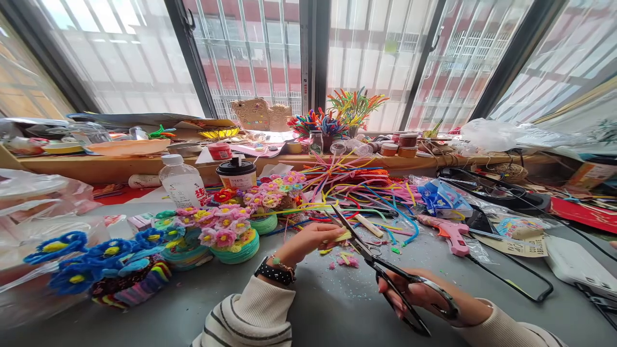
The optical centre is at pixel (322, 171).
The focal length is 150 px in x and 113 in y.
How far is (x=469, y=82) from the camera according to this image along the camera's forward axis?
1.120 m

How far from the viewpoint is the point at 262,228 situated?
332 mm

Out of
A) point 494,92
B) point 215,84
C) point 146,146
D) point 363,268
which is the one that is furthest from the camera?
point 494,92

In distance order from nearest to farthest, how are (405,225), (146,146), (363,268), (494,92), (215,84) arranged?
(363,268) → (405,225) → (146,146) → (215,84) → (494,92)

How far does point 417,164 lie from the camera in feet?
2.011

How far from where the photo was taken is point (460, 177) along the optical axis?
0.704 metres

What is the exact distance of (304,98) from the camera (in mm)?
1020

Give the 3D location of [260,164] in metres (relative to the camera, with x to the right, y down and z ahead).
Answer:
(-0.220, -0.031, 0.545)

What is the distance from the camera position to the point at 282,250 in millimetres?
222

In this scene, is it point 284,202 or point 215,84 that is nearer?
point 284,202

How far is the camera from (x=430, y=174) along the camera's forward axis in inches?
25.22

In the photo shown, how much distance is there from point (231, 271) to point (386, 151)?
0.651 meters

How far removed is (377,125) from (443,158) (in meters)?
0.682

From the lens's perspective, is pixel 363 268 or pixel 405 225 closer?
pixel 363 268

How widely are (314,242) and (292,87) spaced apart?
1.188 metres

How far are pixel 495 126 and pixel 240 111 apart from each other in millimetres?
1402

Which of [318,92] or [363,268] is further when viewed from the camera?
[318,92]

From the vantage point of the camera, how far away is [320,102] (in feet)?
3.304

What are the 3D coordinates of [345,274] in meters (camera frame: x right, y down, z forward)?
(0.041, 0.243, 0.271)

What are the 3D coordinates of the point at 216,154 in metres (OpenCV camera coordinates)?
(-0.320, -0.069, 0.463)

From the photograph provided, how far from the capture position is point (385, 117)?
3.786 feet

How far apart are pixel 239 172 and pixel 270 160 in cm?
19.4

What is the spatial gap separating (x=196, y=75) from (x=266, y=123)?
1.603ft
